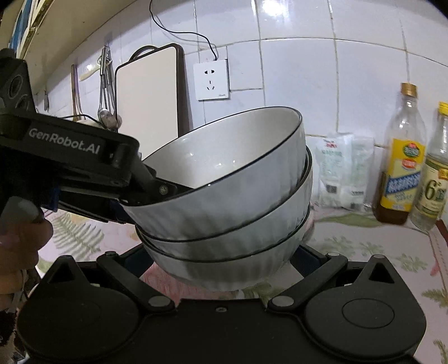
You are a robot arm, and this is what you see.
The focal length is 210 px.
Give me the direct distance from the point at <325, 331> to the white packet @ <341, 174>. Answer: about 36.5 centimetres
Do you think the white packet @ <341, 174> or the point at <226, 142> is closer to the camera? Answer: the point at <226, 142>
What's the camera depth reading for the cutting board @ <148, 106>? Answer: about 50.6 centimetres
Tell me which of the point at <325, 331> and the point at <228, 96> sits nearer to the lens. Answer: the point at <325, 331>
